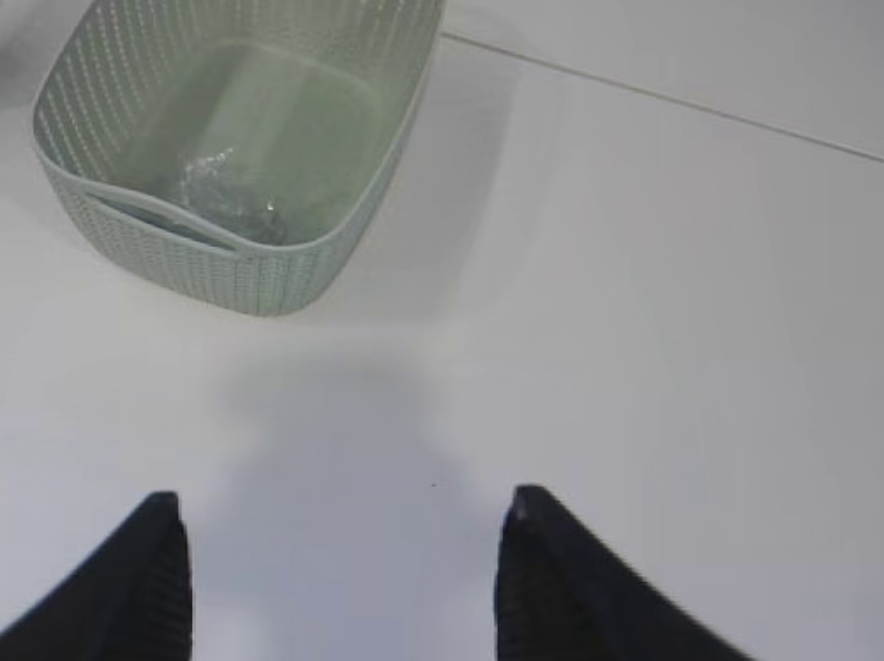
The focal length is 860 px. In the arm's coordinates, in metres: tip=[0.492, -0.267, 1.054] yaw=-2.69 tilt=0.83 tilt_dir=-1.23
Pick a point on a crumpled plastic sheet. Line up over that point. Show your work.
Crumpled plastic sheet: at (232, 194)
Going straight down, the gripper lands at: (248, 637)
Offset right in the image ≈ -0.016 m
Offset up in the image ≈ 0.227 m
Image right, in the arm's axes = (cos(yaw), sin(yaw)) = (cos(-2.69), sin(-2.69)) = (-0.900, -0.436)
Image up, in the arm's axes = (-sin(yaw), cos(yaw)) = (0.436, -0.900)
Move = offset right × image right + offset up × image up = -0.016 × (-0.900, -0.436) + 0.227 × (0.436, -0.900) = (0.113, -0.197) m
Target = tip + move = (0.492, -0.267) + (0.113, -0.197) = (0.605, -0.464) m
Length of the move = √(0.113² + (-0.197)²) = 0.227 m
Lined up before moving (within 0.02 m)? 0.227 ≥ 0.02, so no
